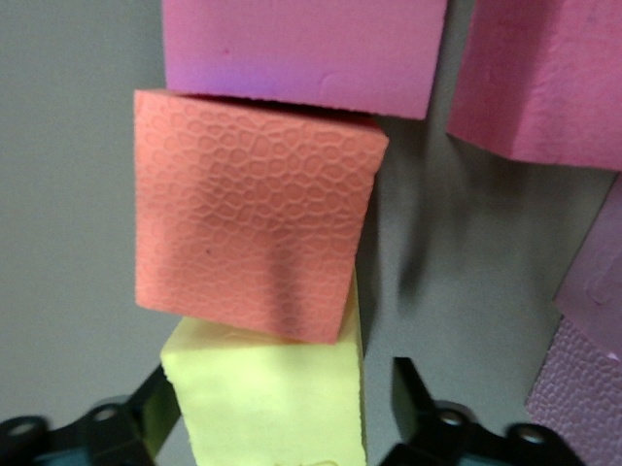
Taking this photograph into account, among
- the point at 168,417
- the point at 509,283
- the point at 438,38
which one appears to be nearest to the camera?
the point at 438,38

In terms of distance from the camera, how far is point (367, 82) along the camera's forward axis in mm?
83

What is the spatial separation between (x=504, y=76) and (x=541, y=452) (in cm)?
9.5

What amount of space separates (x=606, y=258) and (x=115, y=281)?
0.676 feet

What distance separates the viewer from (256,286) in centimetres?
10.2

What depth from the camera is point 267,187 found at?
0.300 ft

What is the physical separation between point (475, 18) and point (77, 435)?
0.570 feet

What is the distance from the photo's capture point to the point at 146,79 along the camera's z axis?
13.9 centimetres

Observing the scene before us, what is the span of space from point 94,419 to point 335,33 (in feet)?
0.384

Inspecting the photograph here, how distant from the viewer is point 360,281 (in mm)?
167

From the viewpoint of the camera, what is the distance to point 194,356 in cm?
11.5

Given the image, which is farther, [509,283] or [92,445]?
[509,283]

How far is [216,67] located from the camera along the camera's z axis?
0.083 m

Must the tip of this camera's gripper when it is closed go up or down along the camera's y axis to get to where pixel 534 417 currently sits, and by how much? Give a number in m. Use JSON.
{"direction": "down", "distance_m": 0.025}

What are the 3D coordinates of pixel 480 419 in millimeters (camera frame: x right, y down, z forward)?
(86, 95, 193)

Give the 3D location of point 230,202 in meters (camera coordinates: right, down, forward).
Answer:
(-0.021, -0.009, 0.093)

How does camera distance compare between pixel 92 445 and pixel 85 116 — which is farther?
pixel 85 116

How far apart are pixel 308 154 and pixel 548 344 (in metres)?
0.154

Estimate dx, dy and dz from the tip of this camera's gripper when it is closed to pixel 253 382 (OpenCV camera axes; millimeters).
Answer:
(-9, -16, -46)

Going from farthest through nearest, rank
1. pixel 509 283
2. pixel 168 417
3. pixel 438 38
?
pixel 509 283 → pixel 168 417 → pixel 438 38

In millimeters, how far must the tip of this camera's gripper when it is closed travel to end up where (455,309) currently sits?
80

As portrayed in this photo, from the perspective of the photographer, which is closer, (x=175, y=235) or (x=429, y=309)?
(x=175, y=235)

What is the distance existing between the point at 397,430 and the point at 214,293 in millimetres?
149

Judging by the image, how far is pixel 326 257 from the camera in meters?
0.097

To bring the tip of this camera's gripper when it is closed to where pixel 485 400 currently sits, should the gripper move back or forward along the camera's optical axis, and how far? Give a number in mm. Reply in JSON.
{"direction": "forward", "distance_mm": 23}

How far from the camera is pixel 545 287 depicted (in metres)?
0.161

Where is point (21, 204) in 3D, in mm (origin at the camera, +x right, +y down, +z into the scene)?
(-128, -14, 164)
